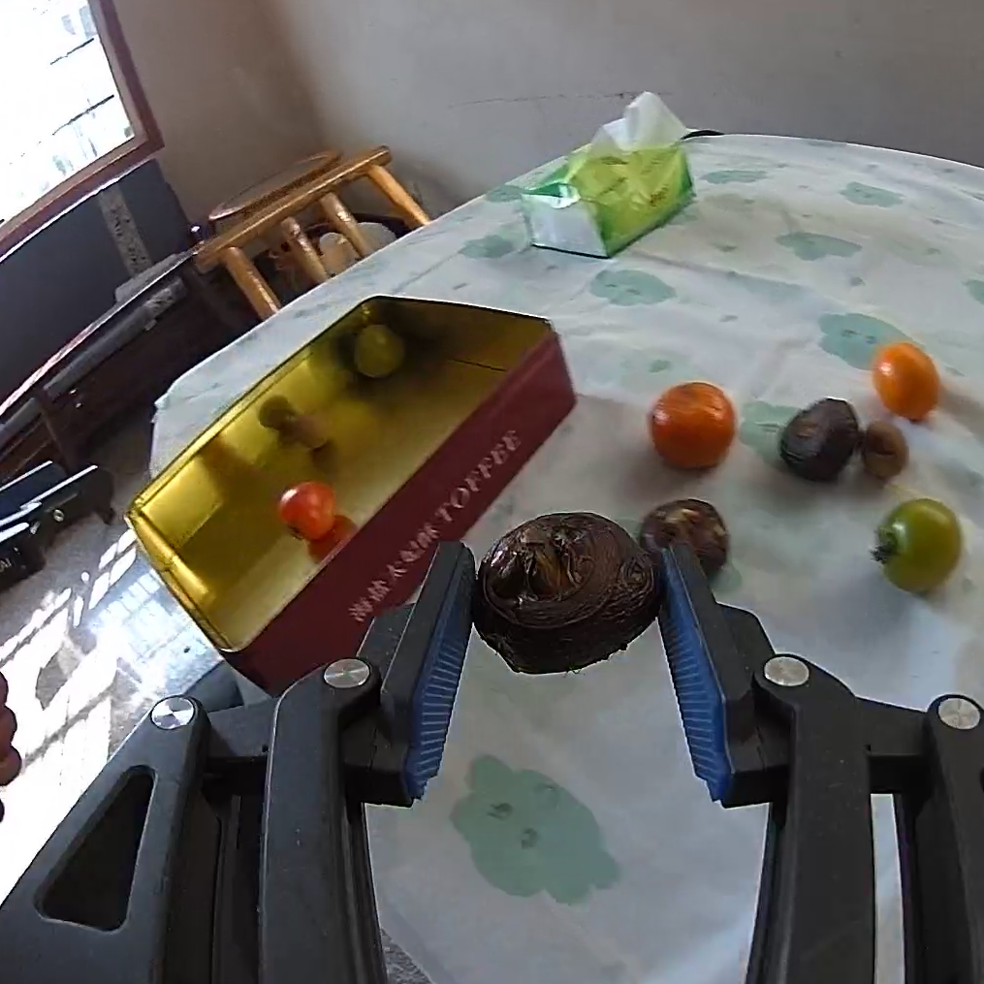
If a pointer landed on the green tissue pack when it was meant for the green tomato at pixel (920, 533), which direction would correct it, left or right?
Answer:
right
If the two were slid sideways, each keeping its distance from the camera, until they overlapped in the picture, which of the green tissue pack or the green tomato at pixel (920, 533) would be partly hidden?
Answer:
the green tissue pack
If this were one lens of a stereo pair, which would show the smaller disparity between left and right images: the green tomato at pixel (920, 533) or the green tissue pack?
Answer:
the green tissue pack
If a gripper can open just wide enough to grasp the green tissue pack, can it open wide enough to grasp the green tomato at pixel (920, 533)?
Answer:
yes
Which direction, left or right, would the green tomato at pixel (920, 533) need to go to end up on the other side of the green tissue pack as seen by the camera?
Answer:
left
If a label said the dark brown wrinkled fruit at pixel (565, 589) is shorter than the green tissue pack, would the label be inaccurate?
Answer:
no
